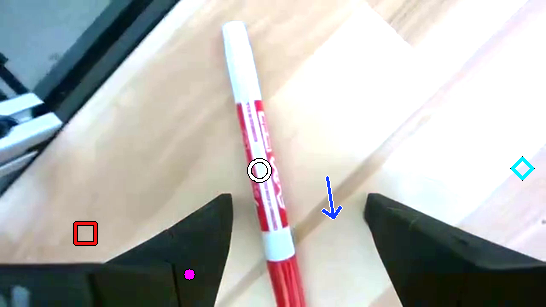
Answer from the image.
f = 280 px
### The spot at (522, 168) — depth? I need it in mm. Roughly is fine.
100 mm

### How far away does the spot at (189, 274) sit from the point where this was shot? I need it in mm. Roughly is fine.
66 mm

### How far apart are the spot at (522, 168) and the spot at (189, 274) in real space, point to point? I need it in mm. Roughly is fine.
119 mm

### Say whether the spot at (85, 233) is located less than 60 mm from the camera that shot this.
no

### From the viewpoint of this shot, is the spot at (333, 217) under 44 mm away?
no

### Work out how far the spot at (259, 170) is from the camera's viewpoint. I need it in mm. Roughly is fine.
96 mm

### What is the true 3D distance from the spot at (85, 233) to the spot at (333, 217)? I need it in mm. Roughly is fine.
99 mm

